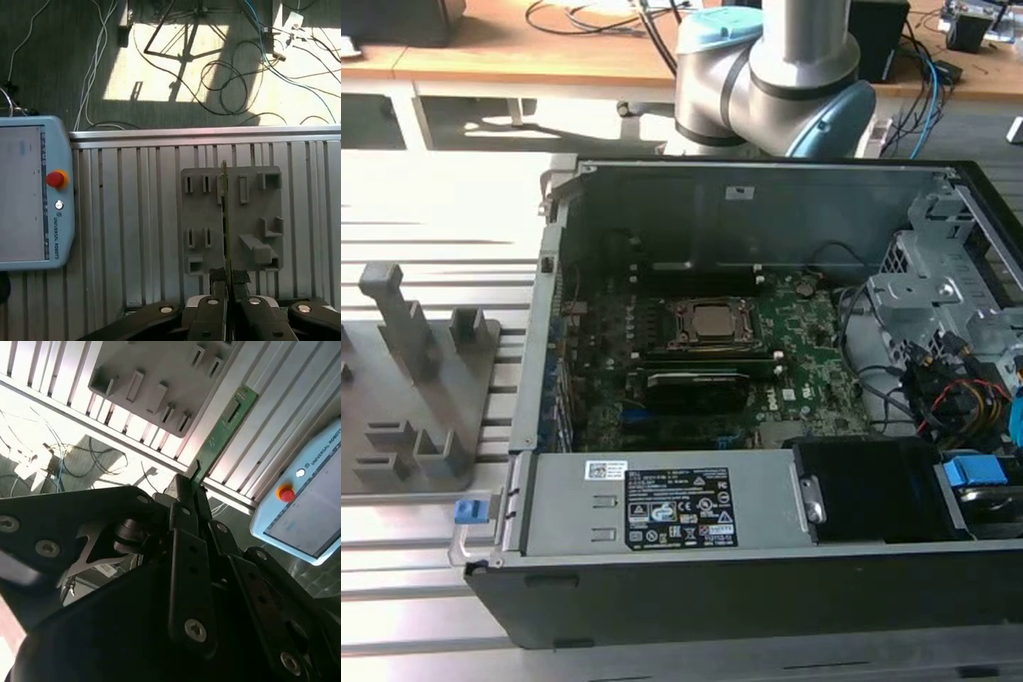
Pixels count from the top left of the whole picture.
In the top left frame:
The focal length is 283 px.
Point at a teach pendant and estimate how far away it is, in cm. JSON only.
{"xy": [20, 193], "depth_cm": 54.0}
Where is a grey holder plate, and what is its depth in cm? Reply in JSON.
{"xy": [249, 212], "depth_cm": 58.6}
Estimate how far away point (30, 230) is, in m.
0.539
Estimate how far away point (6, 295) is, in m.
0.563
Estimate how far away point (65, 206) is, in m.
0.538
